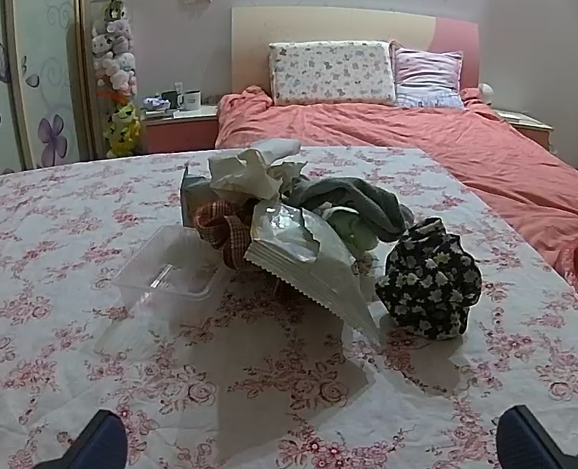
Need depth of the spot at (124, 116) from the camera. [m] No need to be exact.

2.3 metres or so.

Estimate the distance from the camera to the spot at (196, 256). [m] No need to be exact.

About 0.4 metres.

What's the distance to the spot at (163, 45) from the camera position (m)? No need to be exact.

The spot at (163, 45) sits about 2.3 metres away.

Which one's further back, the spot at (78, 4) or the spot at (428, 239)?

The more distant is the spot at (78, 4).

What's the camera depth reading for the spot at (204, 58) (m)? No need to be exact.

I'd estimate 2.4 metres.

I need to know: is the spot at (108, 381) over 0.1 metres from the camera? Yes or no?

yes

How far is the spot at (163, 45) from the spot at (196, 256) (m)? No need to be exact.

Best guess: 2.3 metres.

